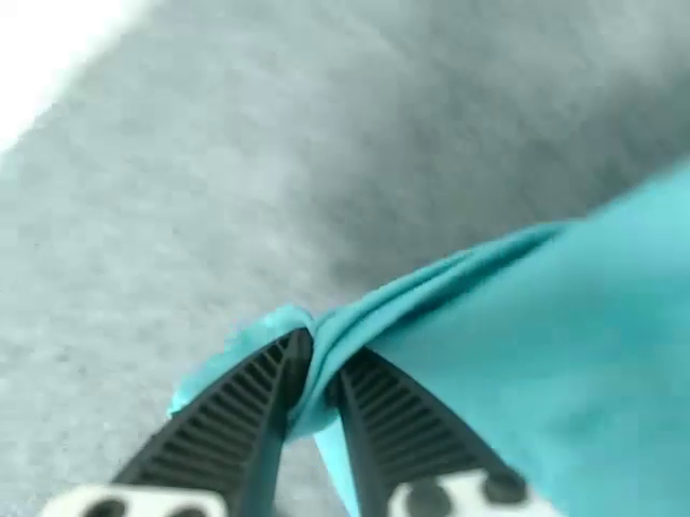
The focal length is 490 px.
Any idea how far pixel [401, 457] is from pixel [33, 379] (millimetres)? 257 millimeters.
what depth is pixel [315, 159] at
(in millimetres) 215 millimeters.
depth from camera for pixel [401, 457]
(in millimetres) 86 millimeters.
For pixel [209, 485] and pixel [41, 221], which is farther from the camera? Pixel [41, 221].
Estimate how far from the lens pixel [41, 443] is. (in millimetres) 266 millimeters.
